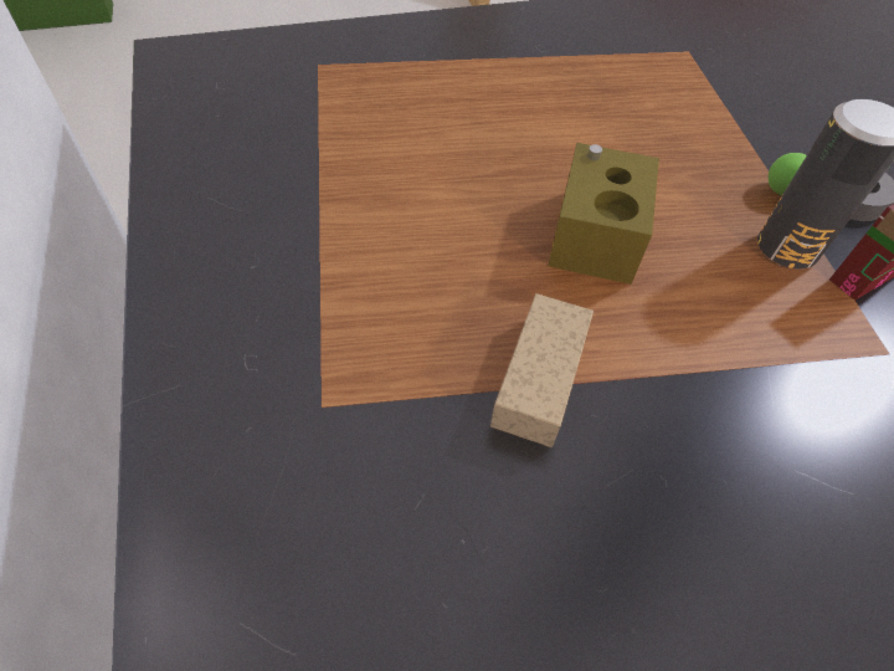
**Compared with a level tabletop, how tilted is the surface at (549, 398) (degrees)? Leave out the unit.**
0

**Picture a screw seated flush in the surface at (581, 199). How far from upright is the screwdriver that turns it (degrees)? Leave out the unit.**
0

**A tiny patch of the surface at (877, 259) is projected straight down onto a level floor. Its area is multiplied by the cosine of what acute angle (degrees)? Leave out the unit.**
90

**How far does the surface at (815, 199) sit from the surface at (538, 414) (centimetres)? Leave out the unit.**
28.2

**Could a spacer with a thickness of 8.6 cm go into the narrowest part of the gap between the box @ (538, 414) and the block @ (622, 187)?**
no

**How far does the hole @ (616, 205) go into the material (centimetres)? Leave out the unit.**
1.3

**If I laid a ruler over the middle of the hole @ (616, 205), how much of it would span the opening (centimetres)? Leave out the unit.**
3.5

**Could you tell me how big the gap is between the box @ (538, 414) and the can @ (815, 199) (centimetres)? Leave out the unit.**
19.0

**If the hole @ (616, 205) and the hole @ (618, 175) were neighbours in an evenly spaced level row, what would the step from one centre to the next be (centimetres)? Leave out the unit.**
3.7

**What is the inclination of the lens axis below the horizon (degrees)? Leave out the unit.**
54

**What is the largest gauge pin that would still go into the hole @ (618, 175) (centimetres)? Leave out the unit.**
2.2

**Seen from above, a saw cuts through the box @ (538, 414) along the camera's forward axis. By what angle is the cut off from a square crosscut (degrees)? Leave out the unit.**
70

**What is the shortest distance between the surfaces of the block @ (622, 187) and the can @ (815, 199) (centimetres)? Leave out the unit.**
10.3

